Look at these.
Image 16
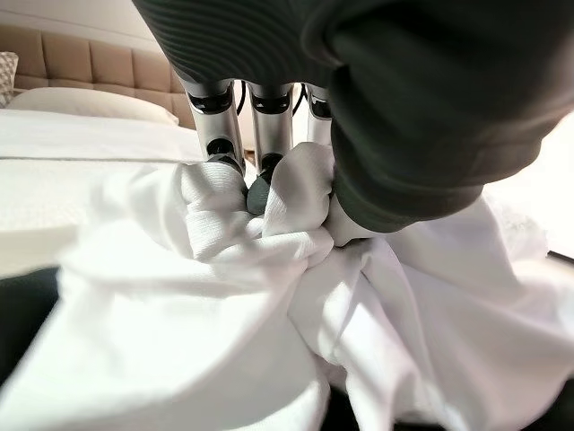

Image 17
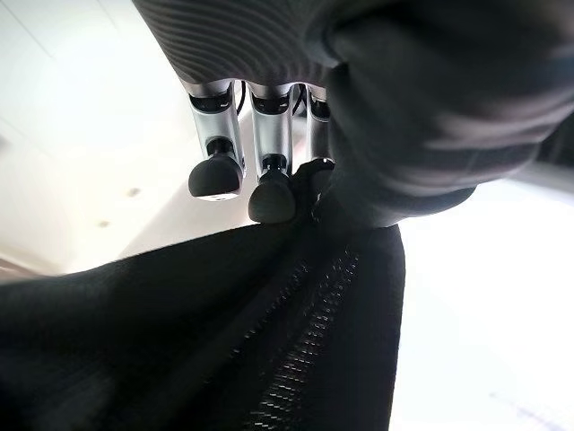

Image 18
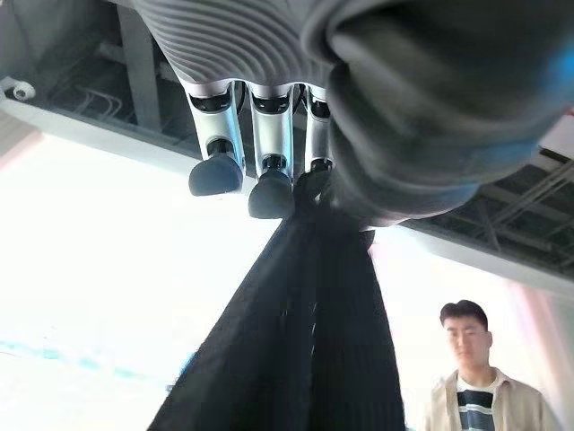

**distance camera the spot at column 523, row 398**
1.030 m.

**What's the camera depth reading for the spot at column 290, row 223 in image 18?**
0.094 m.

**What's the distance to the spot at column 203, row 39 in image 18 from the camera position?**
0.065 m.

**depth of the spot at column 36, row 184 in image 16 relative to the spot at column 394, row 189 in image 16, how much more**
0.381 m.

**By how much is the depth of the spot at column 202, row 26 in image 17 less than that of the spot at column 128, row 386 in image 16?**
0.043 m.

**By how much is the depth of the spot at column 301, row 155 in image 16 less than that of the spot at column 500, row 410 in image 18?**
0.933 m.

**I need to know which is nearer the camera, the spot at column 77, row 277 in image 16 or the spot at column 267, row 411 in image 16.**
The spot at column 267, row 411 in image 16.

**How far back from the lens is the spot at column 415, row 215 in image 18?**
0.080 m.

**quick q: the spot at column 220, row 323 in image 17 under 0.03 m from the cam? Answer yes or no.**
No.

